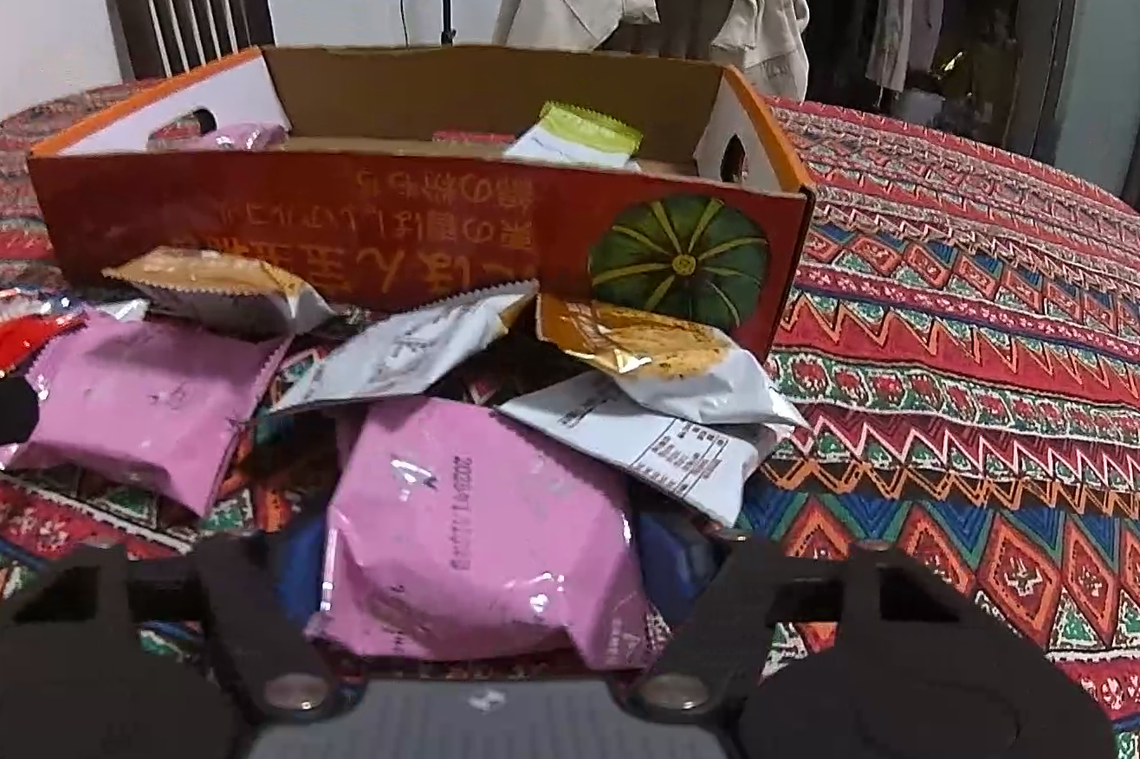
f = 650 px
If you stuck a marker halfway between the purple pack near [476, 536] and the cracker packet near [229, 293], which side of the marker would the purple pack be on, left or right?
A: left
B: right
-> B
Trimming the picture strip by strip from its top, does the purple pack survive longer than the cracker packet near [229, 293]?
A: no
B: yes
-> B
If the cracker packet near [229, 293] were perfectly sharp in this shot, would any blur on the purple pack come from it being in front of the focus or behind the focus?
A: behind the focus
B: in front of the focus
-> B
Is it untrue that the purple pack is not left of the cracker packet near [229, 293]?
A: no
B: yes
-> A
